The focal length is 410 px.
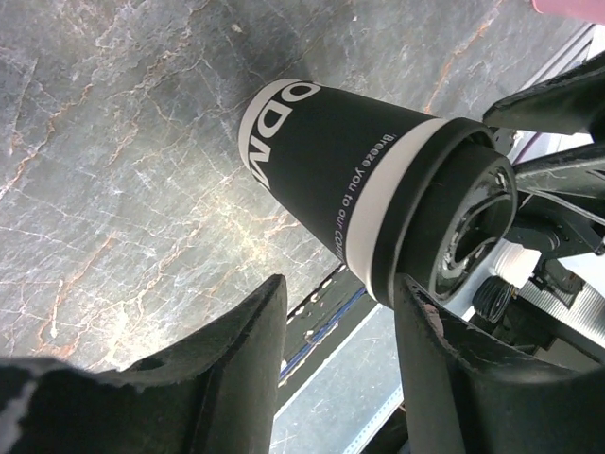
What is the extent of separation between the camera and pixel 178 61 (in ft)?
0.60

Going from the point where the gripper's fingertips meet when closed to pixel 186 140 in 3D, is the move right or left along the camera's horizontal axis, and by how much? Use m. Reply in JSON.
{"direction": "left", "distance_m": 0.069}

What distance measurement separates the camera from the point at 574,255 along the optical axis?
361 millimetres

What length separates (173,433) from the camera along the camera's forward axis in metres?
0.06

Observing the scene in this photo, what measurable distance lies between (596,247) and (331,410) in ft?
1.24

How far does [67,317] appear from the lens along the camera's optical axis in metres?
0.21

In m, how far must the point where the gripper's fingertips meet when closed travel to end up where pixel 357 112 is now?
0.07

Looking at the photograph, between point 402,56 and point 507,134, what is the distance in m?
0.26

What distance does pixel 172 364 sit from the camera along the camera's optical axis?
2.85 inches

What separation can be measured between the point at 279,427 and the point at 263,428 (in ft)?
1.28

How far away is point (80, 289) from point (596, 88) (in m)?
0.27

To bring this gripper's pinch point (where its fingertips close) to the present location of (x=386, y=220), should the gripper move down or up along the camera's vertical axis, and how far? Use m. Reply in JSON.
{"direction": "up", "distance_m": 0.021}

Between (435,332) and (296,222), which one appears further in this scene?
(296,222)

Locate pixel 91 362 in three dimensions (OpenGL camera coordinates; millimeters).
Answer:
(-115, -74, -234)

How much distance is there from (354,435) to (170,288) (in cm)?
56.7

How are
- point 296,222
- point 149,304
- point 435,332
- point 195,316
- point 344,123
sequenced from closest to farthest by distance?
point 435,332 → point 344,123 → point 149,304 → point 195,316 → point 296,222

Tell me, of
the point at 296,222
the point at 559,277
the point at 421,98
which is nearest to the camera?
the point at 296,222

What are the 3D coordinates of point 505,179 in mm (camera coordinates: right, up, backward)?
(81, 19, -156)

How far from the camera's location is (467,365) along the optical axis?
65mm

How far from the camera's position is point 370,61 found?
261 mm

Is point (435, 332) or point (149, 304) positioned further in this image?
point (149, 304)

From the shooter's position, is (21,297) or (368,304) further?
(368,304)

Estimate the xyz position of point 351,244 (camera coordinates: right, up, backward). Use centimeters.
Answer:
(1.9, -0.7, -15.7)

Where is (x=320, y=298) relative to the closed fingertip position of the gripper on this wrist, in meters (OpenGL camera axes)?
(0.004, -0.046, -0.227)

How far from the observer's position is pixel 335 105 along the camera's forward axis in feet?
0.60

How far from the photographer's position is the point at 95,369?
239 mm

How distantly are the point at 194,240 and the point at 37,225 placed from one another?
0.255 feet
